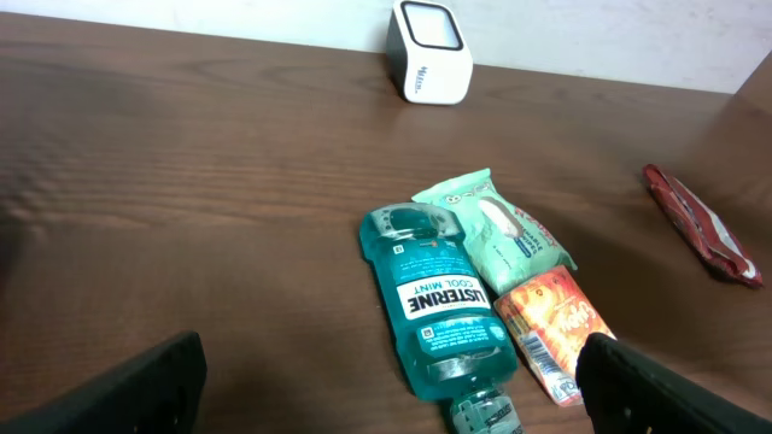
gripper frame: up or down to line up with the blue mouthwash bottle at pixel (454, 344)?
down

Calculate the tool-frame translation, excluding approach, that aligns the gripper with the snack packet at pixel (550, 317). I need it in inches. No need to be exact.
4 inches right; 3 inches down

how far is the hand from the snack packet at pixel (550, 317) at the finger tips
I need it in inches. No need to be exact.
roughly 7 inches

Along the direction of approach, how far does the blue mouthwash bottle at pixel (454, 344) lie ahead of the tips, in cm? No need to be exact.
roughly 9 centimeters

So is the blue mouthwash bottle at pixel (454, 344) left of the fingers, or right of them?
right

